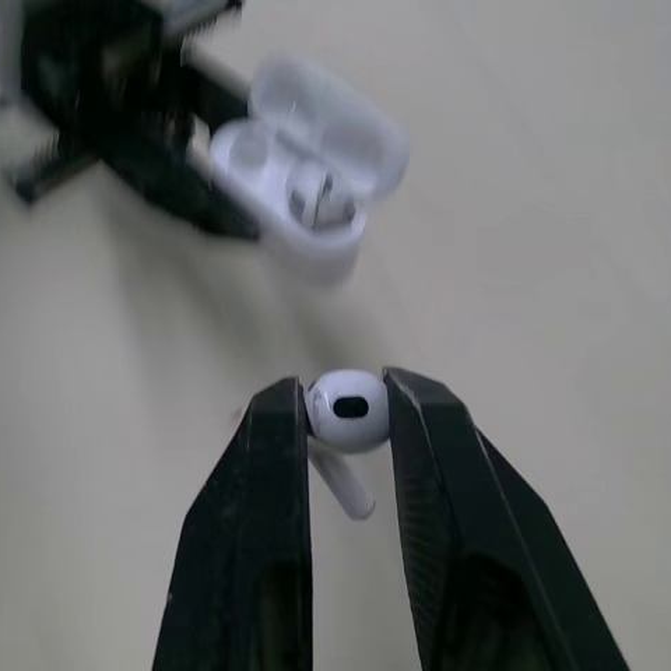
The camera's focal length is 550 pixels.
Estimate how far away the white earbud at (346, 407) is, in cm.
9.4
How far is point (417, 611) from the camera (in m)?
0.075
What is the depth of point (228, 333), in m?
0.277
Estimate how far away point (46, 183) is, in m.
0.192
